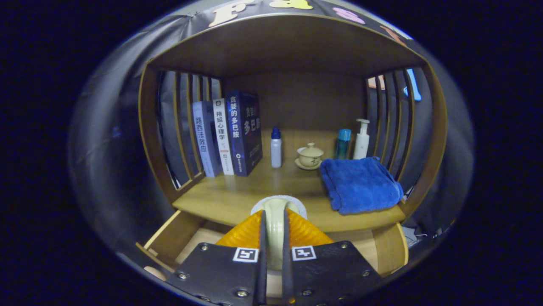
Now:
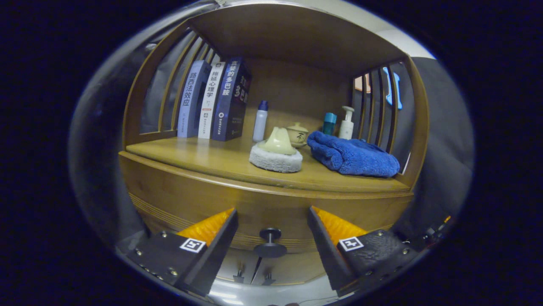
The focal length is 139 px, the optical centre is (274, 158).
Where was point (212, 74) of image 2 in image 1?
[216, 114]
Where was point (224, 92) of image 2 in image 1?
[234, 134]
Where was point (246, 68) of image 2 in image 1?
[248, 95]
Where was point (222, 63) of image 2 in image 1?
[221, 101]
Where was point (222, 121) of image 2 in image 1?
[241, 161]
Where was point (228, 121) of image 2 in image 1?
[246, 158]
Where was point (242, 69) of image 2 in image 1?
[244, 101]
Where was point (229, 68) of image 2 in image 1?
[230, 106]
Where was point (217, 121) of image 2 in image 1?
[237, 161]
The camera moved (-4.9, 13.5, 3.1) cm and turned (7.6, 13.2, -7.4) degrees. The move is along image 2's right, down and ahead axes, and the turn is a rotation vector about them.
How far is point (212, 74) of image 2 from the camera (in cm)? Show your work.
In image 1: (216, 114)
Lens distortion: too large to triangulate
Depth by eye ≈ 26.7 cm
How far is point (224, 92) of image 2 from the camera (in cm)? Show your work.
In image 1: (234, 134)
Lens distortion: too large to triangulate
Depth by eye ≈ 28.2 cm
